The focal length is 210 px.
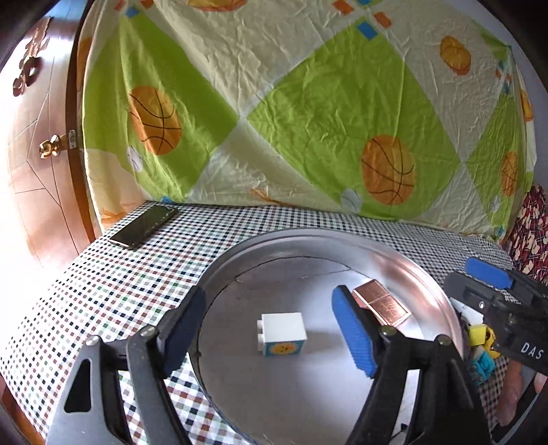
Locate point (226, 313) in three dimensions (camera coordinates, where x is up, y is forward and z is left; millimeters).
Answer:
(-86, 212, 45)

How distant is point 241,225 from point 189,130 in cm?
22.5

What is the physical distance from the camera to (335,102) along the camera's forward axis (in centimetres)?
32.1

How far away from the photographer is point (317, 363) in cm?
17.0

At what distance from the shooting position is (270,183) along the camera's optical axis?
43.8 centimetres

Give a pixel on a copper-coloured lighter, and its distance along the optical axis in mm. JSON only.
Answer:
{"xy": [382, 302], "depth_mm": 214}

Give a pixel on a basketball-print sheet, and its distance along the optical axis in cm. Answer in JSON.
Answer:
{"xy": [308, 102], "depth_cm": 32.6}

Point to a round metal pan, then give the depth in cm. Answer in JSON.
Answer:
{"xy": [404, 259], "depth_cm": 22.4}

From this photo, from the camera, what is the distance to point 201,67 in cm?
29.9

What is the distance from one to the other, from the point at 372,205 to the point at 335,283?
0.880 ft

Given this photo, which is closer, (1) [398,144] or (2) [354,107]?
(2) [354,107]

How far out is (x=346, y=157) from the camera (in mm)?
377

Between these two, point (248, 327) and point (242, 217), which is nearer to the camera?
point (248, 327)

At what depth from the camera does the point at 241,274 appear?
253mm

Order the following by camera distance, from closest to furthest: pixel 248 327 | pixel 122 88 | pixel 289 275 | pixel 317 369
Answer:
pixel 317 369, pixel 248 327, pixel 289 275, pixel 122 88

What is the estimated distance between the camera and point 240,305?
0.226 metres

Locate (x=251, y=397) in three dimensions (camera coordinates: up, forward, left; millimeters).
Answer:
(-138, 136, 13)

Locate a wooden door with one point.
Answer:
(37,136)

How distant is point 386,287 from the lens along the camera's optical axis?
0.258 meters

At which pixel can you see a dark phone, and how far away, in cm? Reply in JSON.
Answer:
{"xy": [146, 225], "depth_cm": 36.0}

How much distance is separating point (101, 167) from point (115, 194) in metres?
0.086

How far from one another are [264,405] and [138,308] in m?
0.181
